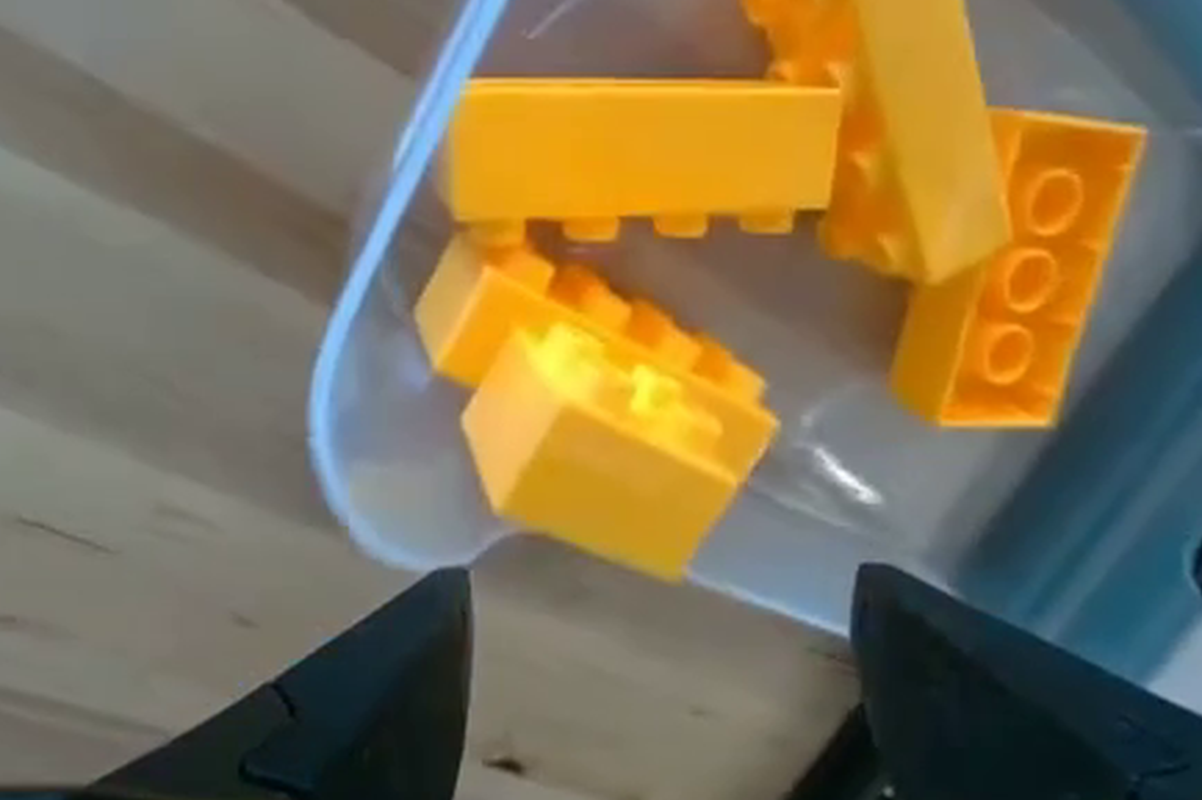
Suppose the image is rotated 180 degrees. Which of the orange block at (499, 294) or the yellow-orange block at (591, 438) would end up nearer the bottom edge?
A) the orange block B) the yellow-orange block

A)

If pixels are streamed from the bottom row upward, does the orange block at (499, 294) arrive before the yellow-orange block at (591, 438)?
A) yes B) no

B)

